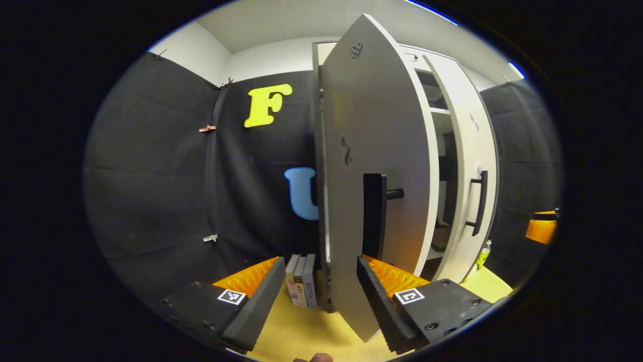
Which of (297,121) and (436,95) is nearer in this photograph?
(436,95)

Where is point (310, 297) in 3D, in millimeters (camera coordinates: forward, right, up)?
(501, -45, -534)

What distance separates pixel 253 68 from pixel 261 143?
76.4cm

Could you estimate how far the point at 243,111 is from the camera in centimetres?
84.3

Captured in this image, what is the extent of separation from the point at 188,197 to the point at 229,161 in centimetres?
34.1

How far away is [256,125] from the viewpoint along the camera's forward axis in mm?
858

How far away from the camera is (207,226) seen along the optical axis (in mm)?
735

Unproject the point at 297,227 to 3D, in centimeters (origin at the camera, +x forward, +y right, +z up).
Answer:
(89.8, -14.1, -29.2)

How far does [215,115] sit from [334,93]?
35.24 inches

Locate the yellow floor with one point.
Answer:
(306,334)

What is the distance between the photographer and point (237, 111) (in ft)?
2.731

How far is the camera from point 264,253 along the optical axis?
34.39 inches

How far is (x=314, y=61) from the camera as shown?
14.19 inches

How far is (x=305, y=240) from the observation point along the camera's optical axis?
2.956 feet

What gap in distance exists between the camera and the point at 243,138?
2.792 ft

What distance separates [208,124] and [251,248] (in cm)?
92.0

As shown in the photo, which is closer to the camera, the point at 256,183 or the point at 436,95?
the point at 436,95
